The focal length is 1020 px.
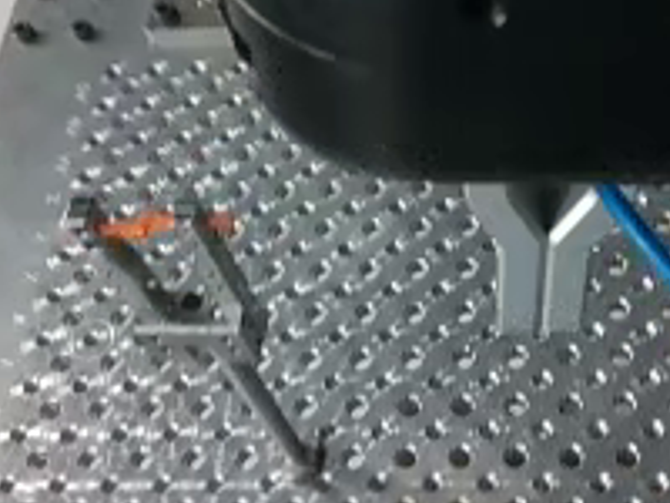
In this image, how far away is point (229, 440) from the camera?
0.390 meters

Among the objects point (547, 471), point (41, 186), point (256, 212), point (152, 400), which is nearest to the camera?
point (547, 471)

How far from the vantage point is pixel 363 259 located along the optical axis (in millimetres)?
418

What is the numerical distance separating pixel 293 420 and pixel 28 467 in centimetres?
10.1

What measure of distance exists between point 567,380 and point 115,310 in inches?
7.31

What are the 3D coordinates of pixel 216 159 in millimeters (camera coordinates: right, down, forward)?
(-52, -41, 459)

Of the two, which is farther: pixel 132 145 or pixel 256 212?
pixel 132 145

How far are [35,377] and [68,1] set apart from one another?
0.671ft

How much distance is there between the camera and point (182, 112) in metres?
0.477

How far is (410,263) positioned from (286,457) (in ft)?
0.308

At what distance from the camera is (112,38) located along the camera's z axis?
0.511 m

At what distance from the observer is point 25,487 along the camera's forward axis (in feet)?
1.306

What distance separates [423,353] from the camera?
0.391 m

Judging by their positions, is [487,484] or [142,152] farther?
[142,152]

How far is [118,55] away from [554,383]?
0.267 metres

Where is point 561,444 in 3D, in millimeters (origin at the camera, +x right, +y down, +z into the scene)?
(81, 70, 360)

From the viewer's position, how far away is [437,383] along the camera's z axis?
1.265 ft

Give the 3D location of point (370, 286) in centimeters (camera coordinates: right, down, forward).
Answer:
(1.4, 1.4, 41.1)

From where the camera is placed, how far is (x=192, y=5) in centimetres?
50.6

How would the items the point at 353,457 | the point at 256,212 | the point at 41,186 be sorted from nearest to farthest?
the point at 353,457, the point at 256,212, the point at 41,186

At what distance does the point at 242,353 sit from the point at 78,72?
0.878ft

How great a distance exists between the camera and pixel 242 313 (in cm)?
27.1
